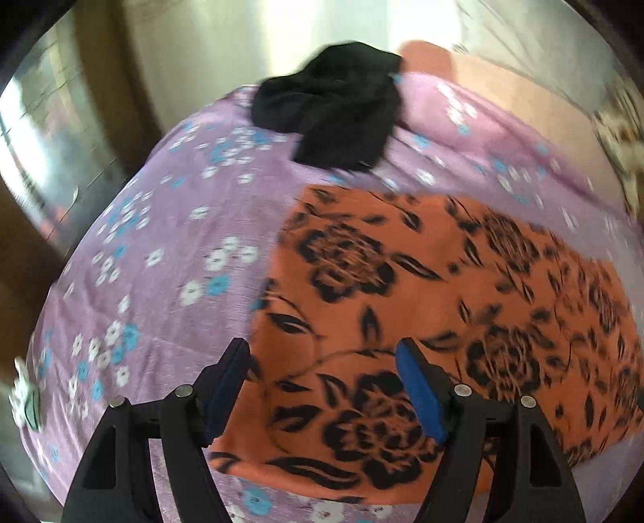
Prompt: nearer the camera? the spot at pixel (312,135) or the spot at pixel (476,317)
Response: The spot at pixel (476,317) sits closer.

Prompt: Is the purple flowered bedsheet near (162,250) more than 44cm from where the picture was taken?
Response: Nope

Prompt: Give the depth of the crumpled black garment near (334,117) relative to the camera. Answer in centimetres.
Response: 32.1cm, roughly.

Prompt: Is the spot at pixel (488,334) nearer to the camera than the spot at pixel (163,207), or the other way round?
Response: The spot at pixel (488,334).

Prompt: distance from camera to the spot at pixel (413,178)? Answer in centimetres.
Response: Around 29.9cm.

Prompt: does the spot at pixel (247,94) exceed 100cm in distance from the camera
Response: Nope

